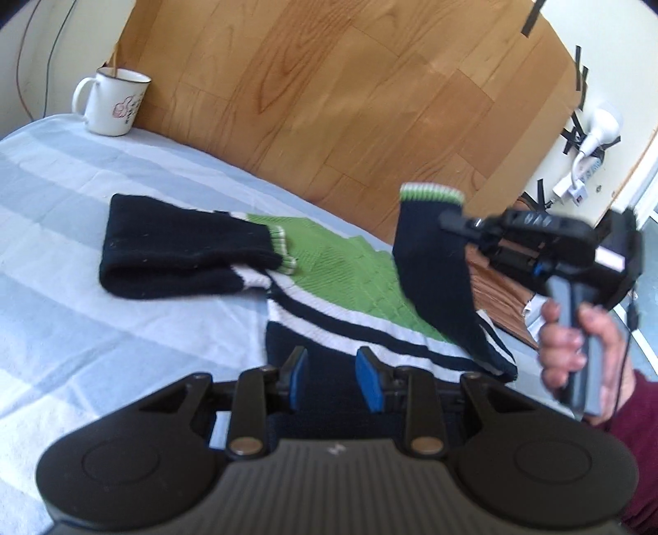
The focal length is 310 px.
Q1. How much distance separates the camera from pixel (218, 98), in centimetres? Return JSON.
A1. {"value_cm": 36.2}

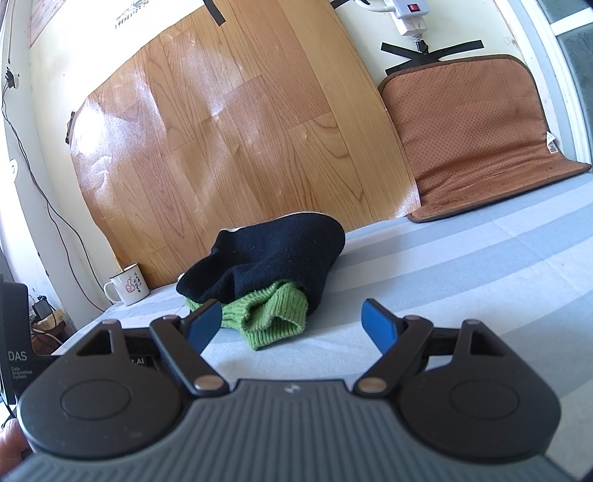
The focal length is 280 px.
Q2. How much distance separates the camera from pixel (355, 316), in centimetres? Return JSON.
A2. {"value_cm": 24.0}

